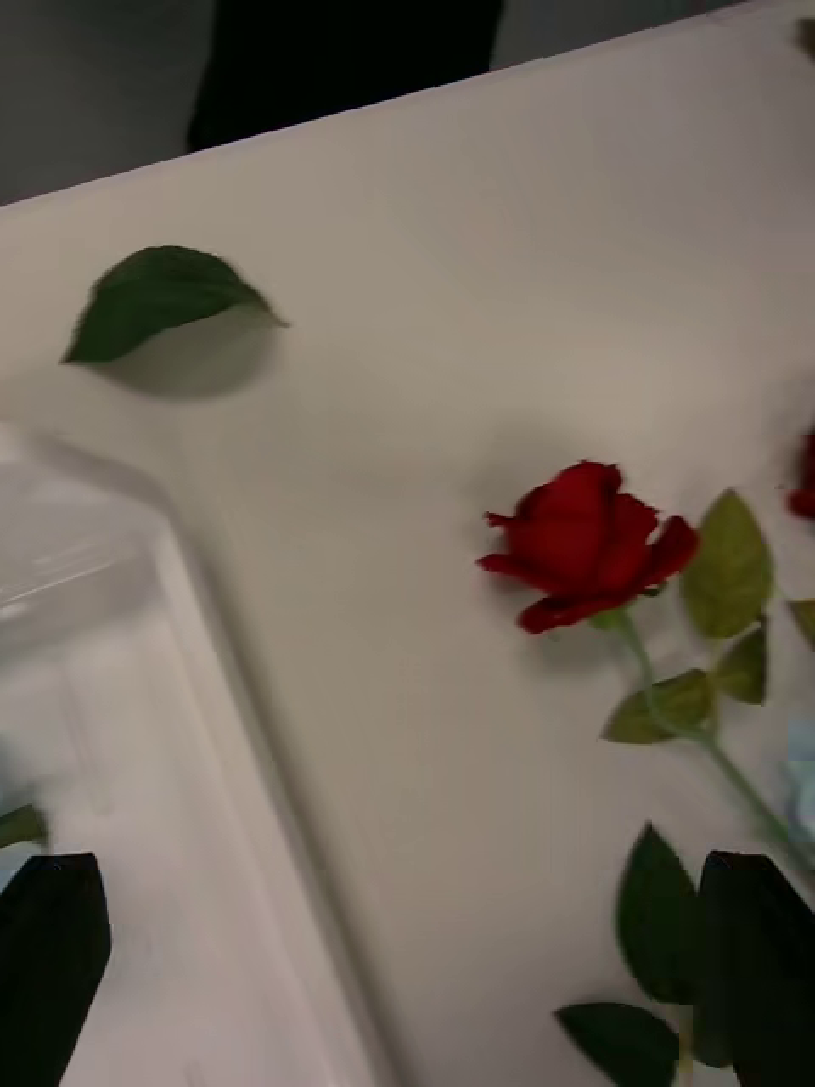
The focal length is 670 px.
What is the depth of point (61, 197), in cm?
35.8
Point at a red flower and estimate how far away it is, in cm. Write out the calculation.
Position in the image: (581, 540)
Edge pixels: (550, 482), (619, 605)
Apparent size = sqrt((619 - 550)^2 + (605 - 482)^2) = 141 px
True size: about 6.0 cm
Depth = focal length * true size / apparent size = 670 * 6.0 / 141 = 28.5 cm
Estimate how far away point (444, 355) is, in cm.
36.7
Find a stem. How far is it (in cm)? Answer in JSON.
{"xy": [771, 824], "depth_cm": 33.6}
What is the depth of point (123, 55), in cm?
119.8
